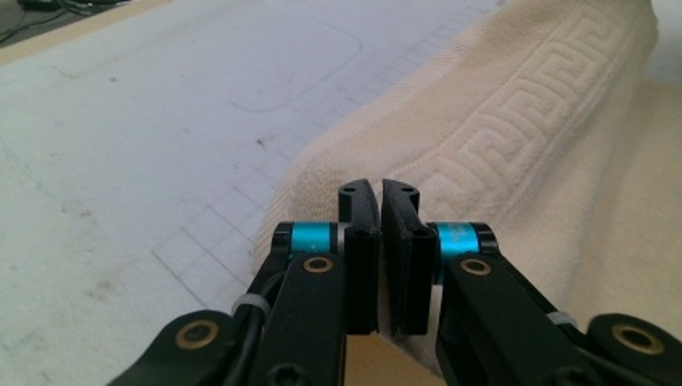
the depth at pixel (484, 248)? In m, please.
=> Depth: 0.082 meters.
Check whether pixel (250, 24) lies at a greater depth than pixel (31, 328). Yes or no?
=> Yes
Pixel (216, 272) is how far from the camera? In m, please.
=> Roughly 0.184 meters.
Between pixel (250, 24) and pixel (299, 275), what's the distance? In m, please.
=> Straight line: 0.353 meters.
